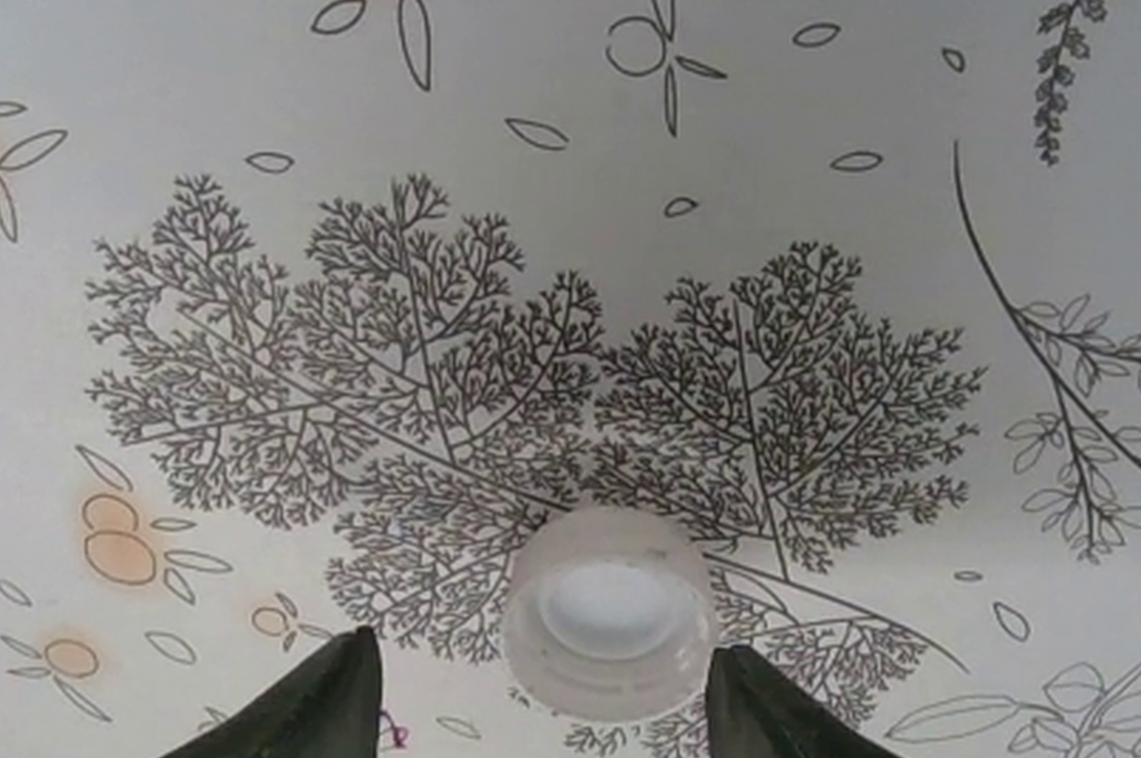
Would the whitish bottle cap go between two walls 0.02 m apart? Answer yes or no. No
